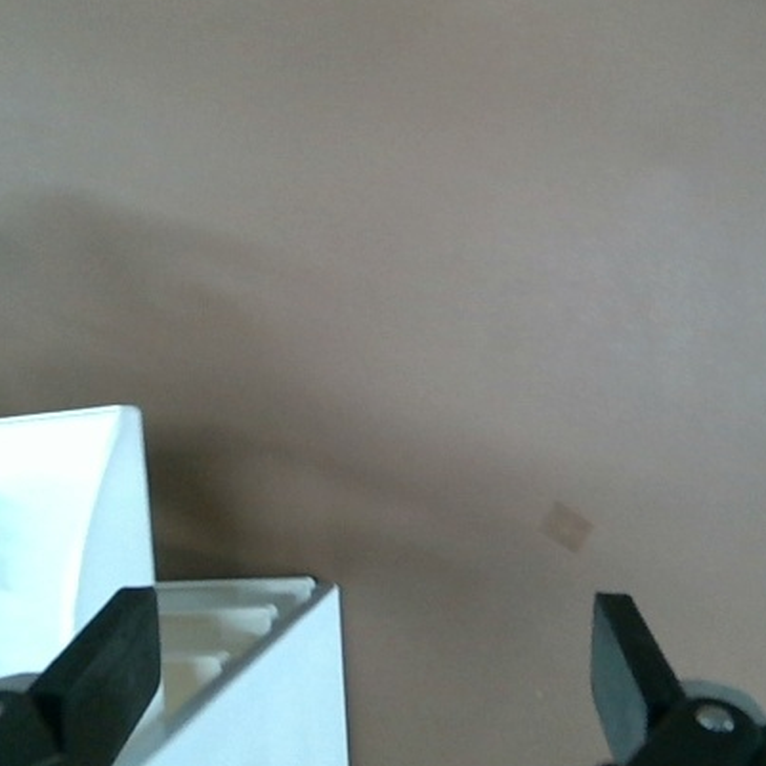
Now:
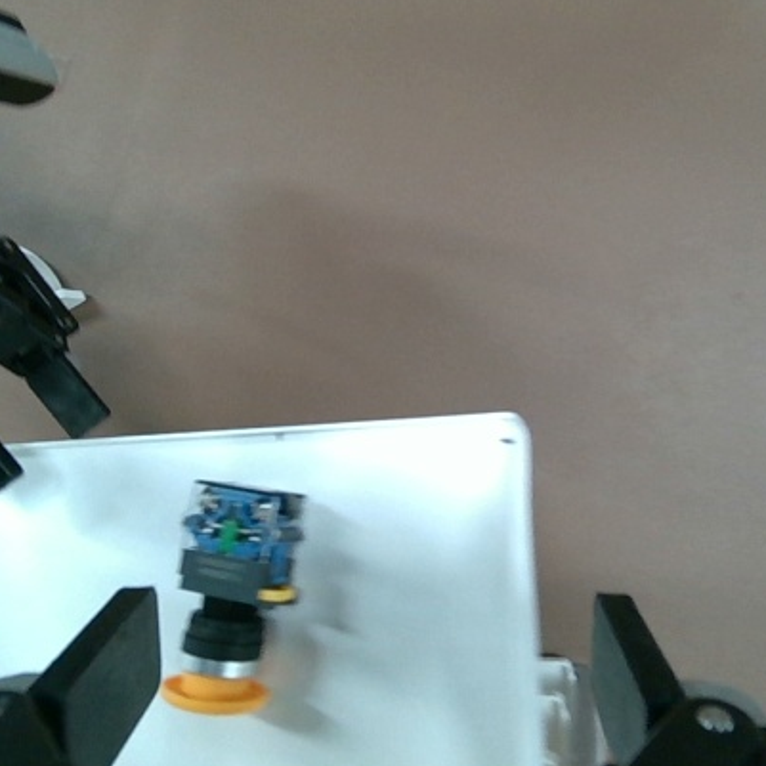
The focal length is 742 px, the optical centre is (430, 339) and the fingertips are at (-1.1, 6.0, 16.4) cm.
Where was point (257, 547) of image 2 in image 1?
out of view
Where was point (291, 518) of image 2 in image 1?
out of view
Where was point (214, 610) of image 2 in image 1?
out of view
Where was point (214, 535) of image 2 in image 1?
out of view
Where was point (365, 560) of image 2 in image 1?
[19, 531]
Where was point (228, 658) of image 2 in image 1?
out of view
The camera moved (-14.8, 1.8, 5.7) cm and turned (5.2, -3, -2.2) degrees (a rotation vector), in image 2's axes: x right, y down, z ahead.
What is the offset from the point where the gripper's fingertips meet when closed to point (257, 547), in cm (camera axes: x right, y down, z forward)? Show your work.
Match in image 1: out of view, so can't triangulate
Depth by eye ≈ 26.5 cm
Right of the camera = (x − centre x) × depth ÷ focal length = (257 − 430) × 26.5 ÷ 742 = -6.2 cm
Down from the camera = (y − centre y) × depth ÷ focal length = (547 − 339) × 26.5 ÷ 742 = 7.4 cm
From the fingertips = (right, down, depth) − fingertips = (-6.2, 7.4, 26.5) − (-1.1, 6.0, 16.4) = (-5.1, 1.4, 10.1) cm
Would the fingertips close on that exact spot? no
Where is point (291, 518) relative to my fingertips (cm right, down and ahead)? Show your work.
Match in image 1: out of view, so can't triangulate
Depth by eye ≈ 28.2 cm
Right of the camera = (x − centre x) × depth ÷ focal length = (291 − 430) × 28.2 ÷ 742 = -5.3 cm
Down from the camera = (y − centre y) × depth ÷ focal length = (518 − 339) × 28.2 ÷ 742 = 6.8 cm
From the fingertips = (right, down, depth) − fingertips = (-5.3, 6.8, 28.2) − (-1.1, 6.0, 16.4) = (-4.2, 0.8, 11.8) cm
Would the fingertips close on that exact spot? no
